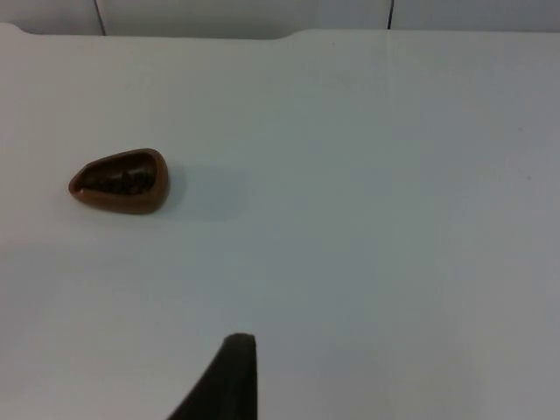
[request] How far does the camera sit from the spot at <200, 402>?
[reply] 3.4 inches
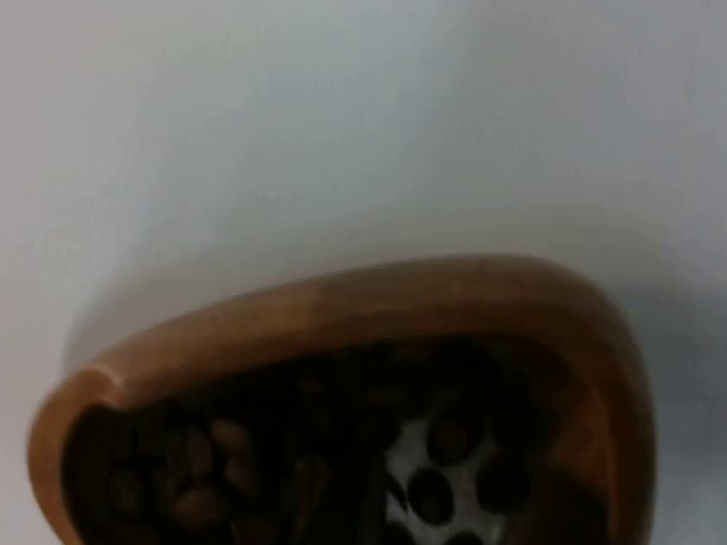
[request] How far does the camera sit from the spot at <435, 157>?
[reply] 4.5 inches
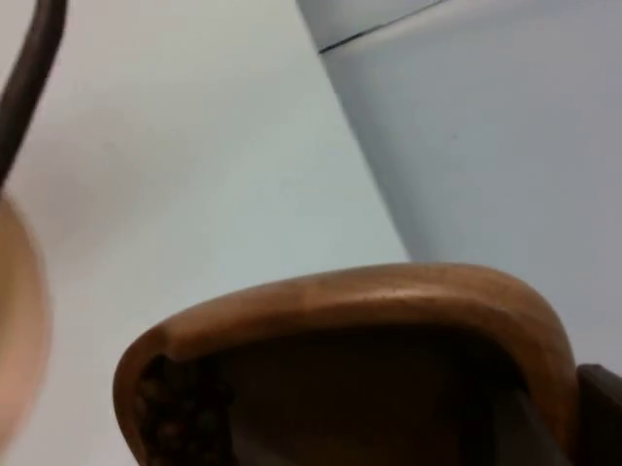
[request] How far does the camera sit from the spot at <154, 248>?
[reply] 15.0 inches
